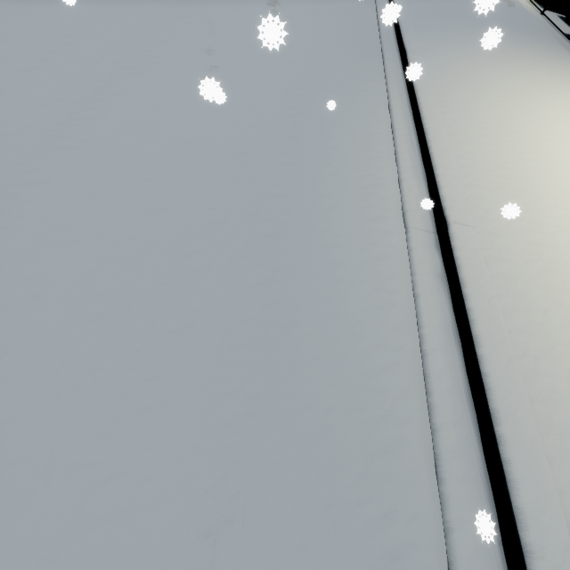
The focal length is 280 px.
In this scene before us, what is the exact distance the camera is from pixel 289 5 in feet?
23.1

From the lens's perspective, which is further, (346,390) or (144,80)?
(144,80)

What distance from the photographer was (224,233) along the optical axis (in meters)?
3.09

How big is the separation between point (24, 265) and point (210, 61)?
4.54 metres

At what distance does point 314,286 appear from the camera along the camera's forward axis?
296cm

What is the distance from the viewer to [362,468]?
2182mm

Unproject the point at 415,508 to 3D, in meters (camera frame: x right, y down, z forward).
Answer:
(0.97, 1.65, 2.11)

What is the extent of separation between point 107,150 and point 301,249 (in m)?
2.64

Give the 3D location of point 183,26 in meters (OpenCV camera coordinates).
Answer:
(-1.94, -4.97, 5.48)

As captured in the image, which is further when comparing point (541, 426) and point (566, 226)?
point (566, 226)

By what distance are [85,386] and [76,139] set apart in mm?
2997

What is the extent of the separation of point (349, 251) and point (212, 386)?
80.2 inches

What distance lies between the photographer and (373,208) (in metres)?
3.71

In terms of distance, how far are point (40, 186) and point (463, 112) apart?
253 inches

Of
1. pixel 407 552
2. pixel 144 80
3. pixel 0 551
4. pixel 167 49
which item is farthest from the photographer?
pixel 167 49

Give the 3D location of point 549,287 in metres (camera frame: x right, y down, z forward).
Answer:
(2.94, 0.02, 3.17)

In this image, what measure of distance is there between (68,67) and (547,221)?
707 cm

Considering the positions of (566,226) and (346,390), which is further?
(566,226)

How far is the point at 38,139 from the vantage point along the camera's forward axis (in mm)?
3328

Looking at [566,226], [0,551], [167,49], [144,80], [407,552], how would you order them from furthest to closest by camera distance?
[167,49] → [144,80] → [566,226] → [407,552] → [0,551]

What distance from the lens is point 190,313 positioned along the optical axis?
2568 millimetres

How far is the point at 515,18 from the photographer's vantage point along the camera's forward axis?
30.6 feet

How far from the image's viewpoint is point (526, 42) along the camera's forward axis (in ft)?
26.5
